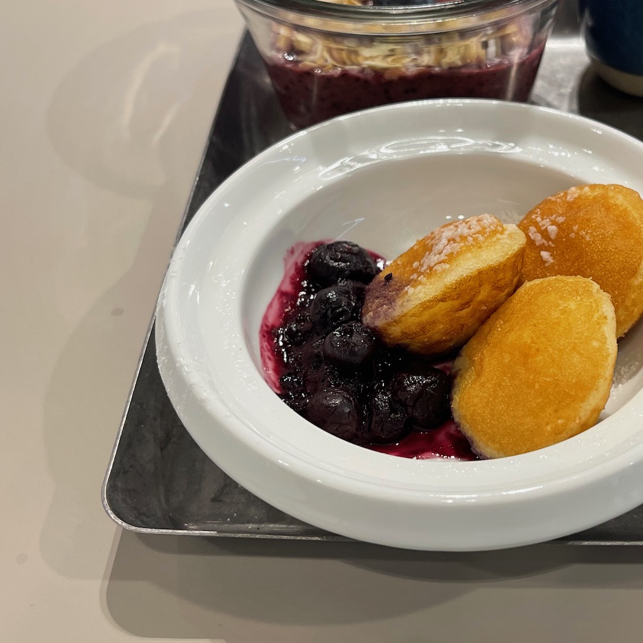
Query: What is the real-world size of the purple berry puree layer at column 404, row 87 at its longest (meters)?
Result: Around 0.110 m long.
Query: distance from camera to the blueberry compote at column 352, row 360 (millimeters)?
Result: Estimated at 332 mm.
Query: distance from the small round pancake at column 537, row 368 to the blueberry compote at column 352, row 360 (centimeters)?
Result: It's about 6.1 cm.
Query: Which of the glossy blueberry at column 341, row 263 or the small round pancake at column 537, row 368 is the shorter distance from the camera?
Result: The small round pancake is closer.
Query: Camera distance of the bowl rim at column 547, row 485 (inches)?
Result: 11.1 in, roughly.
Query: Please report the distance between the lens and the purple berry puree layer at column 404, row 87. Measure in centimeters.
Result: 42.6 cm.
